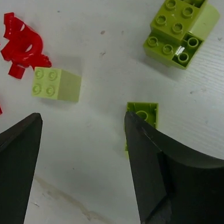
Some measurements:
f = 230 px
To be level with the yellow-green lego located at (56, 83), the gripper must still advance 2.7 inches.
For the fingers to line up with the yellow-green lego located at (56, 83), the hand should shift 1.2 inches left.
